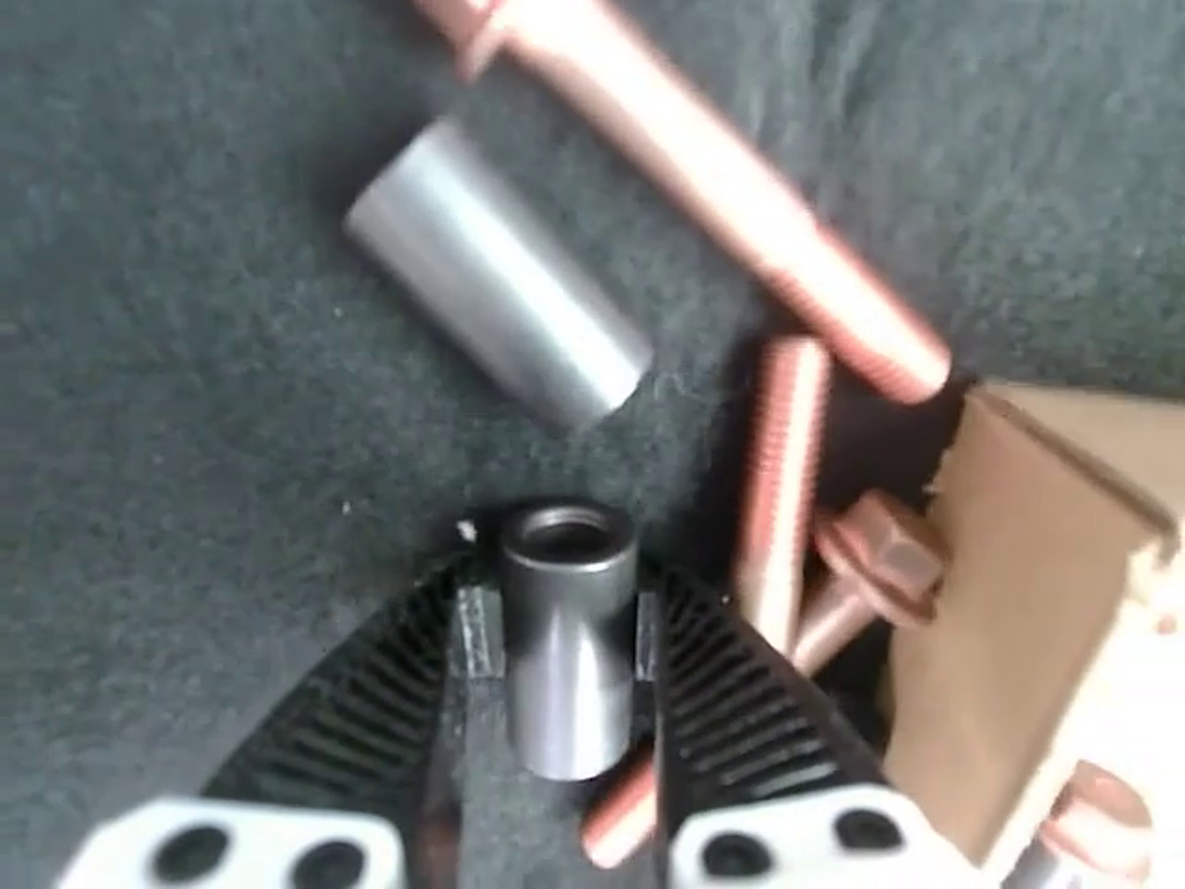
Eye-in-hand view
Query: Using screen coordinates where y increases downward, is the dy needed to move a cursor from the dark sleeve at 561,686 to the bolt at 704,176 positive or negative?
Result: Negative
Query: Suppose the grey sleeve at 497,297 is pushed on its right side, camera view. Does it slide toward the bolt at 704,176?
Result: No
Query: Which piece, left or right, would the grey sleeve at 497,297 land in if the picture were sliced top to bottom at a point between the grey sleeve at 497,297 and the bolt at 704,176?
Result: Left
